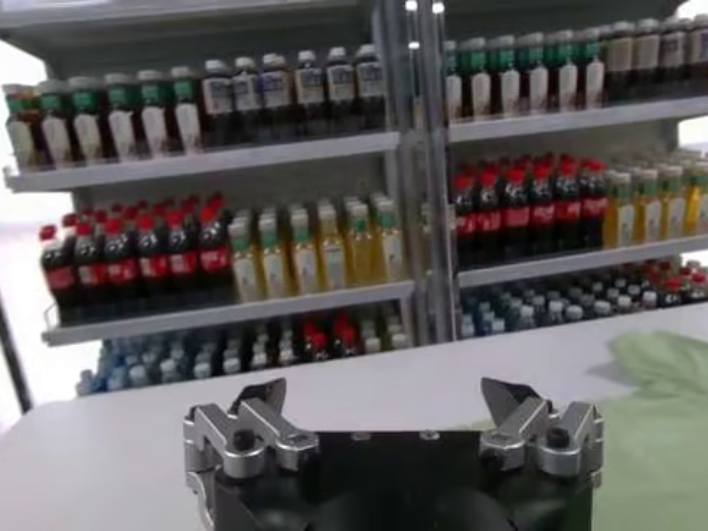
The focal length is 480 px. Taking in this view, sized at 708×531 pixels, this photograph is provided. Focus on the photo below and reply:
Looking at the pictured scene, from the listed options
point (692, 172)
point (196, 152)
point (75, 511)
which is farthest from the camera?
point (692, 172)

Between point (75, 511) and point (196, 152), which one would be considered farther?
point (196, 152)

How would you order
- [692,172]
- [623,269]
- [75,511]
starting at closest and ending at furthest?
[75,511]
[692,172]
[623,269]

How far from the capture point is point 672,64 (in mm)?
1197

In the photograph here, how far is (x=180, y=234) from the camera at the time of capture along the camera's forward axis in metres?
1.115

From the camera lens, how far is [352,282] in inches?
46.94

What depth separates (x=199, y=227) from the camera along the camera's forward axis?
3.716 ft

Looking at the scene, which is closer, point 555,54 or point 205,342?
point 555,54

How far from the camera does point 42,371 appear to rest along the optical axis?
1730 mm

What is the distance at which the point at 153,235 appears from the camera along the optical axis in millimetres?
1112

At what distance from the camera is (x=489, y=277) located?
1.196m

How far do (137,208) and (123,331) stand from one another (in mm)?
339

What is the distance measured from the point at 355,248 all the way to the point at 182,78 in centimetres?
55.2

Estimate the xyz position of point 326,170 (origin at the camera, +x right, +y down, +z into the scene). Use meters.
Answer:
(-0.082, -0.283, 1.436)

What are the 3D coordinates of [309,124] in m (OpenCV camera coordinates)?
(-0.105, -0.330, 1.125)

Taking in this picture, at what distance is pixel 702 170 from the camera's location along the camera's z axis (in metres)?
1.230

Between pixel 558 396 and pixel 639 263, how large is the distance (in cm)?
114.2

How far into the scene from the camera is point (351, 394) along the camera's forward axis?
0.558m

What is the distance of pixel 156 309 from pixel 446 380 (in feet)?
2.701

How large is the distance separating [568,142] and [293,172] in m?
0.879

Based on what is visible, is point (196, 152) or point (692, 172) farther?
point (692, 172)

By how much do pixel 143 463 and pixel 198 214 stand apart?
796mm

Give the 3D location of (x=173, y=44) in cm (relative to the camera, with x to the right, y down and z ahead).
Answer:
(-49.4, -60.6, 130.8)
